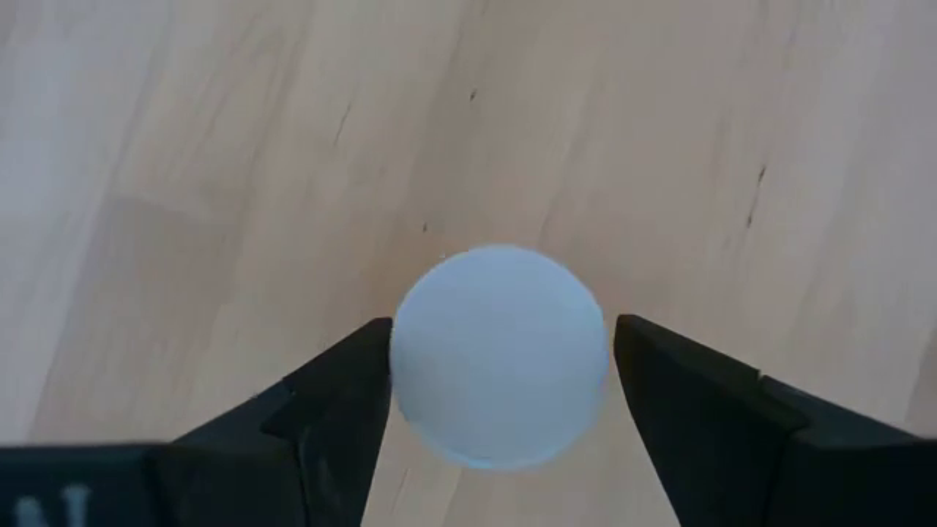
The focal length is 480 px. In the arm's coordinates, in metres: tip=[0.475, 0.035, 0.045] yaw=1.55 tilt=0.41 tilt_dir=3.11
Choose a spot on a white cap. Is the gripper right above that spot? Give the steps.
White cap: pixel (499, 356)
Spot straight below the gripper: (512, 341)
Gap right in the image ≈ -0.004 m
Gap up in the image ≈ -0.001 m
Image right, in the arm's axes = (cos(yaw), sin(yaw)) = (cos(1.55), sin(1.55)) = (0.021, 1.000)
Image up, in the arm's axes = (-sin(yaw), cos(yaw)) = (-1.000, 0.021)
Move = gap right × image right + gap up × image up = -0.004 × (0.021, 1.000) + (-0.001) × (-1.000, 0.021) = (0.001, -0.004) m
New position = tip + move = (0.475, 0.035) + (0.001, -0.004) = (0.476, 0.031) m
Length of the move = √(0.001² + (-0.004)²) = 0.004 m
Lined up (within 0.02 m)? 0.004 < 0.02, so yes
